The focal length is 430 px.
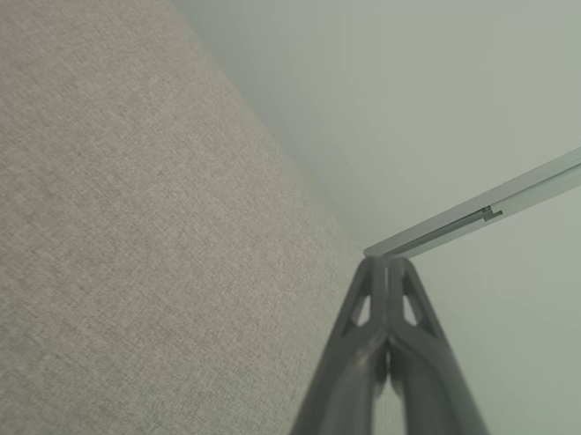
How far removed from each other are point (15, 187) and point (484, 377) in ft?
3.25

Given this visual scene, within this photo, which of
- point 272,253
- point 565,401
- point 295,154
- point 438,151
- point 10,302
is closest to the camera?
point 10,302

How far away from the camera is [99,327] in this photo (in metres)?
0.20

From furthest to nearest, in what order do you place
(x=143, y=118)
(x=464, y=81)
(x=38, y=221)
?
(x=464, y=81), (x=143, y=118), (x=38, y=221)

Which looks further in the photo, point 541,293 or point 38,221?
point 541,293

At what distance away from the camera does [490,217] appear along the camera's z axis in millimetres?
740

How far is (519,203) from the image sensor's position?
711mm

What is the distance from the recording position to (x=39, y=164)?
21.7cm

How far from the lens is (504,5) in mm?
568

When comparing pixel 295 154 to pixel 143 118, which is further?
pixel 295 154

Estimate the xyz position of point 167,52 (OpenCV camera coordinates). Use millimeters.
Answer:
(-89, -123, 354)

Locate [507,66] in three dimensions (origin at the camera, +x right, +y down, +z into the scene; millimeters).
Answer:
(325, -234, 604)

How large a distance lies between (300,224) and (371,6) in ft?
1.32

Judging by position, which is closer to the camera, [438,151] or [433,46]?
[433,46]

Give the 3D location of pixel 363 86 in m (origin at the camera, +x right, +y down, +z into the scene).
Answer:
(0.115, -0.207, 0.675)

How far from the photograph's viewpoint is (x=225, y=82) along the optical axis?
0.42 meters

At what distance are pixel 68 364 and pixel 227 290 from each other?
0.10 metres

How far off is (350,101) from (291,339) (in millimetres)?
492

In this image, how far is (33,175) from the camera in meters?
0.21

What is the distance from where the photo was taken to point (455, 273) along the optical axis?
81.6cm

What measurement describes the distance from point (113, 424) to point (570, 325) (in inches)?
36.02

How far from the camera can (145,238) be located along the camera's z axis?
0.791ft

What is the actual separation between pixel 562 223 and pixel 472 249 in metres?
0.18
